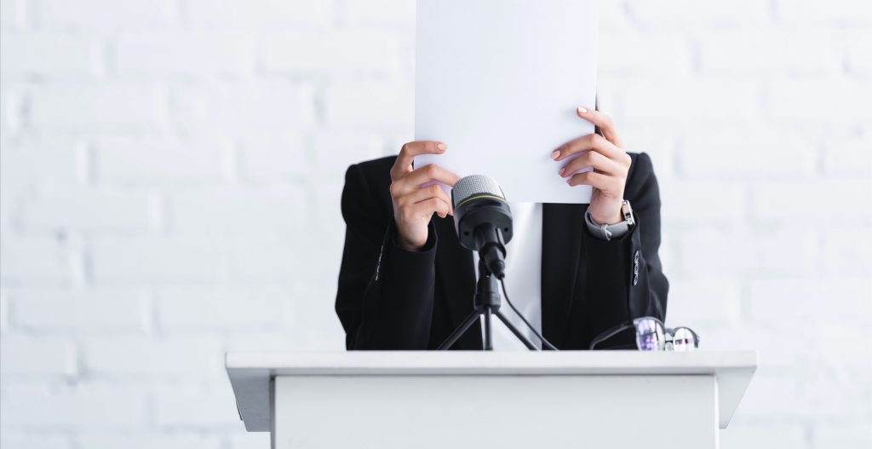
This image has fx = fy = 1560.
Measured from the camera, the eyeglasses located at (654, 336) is 1.63 metres away.
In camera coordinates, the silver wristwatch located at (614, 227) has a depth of 2.06 metres.
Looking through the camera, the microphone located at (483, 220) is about 1.62 metres away.
